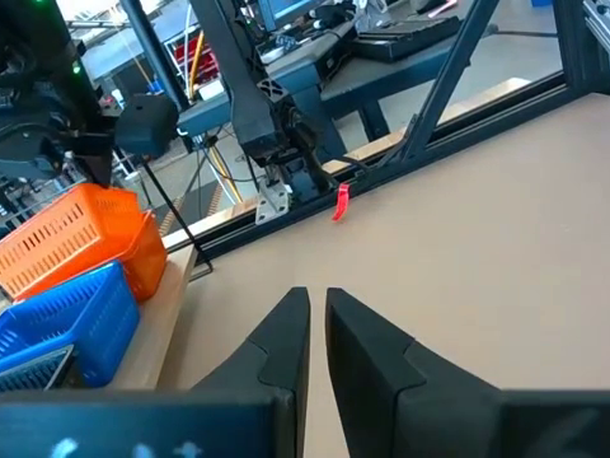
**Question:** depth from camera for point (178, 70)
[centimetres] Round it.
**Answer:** 106 centimetres

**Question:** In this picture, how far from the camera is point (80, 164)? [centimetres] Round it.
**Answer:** 37 centimetres

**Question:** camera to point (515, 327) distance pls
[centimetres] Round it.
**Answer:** 28 centimetres

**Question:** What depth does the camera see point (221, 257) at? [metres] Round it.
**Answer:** 0.59 metres

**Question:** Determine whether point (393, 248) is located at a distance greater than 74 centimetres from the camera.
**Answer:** no

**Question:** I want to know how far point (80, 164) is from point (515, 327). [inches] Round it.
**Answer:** 15 inches

